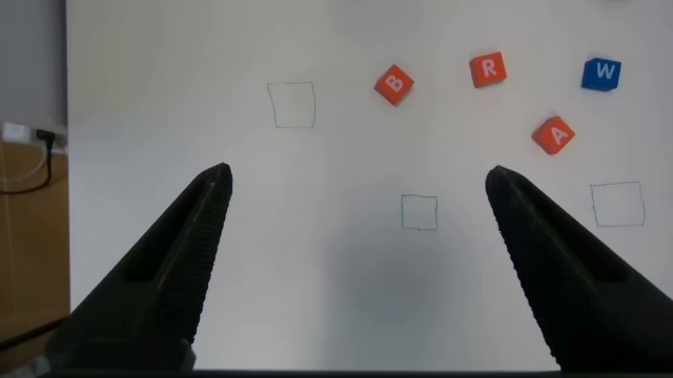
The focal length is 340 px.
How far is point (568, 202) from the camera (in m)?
0.38
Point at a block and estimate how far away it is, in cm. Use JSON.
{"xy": [393, 84], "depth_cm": 35.7}
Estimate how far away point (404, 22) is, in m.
0.38
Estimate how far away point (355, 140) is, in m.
0.37
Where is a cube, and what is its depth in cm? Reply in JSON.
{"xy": [552, 135], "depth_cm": 36.3}
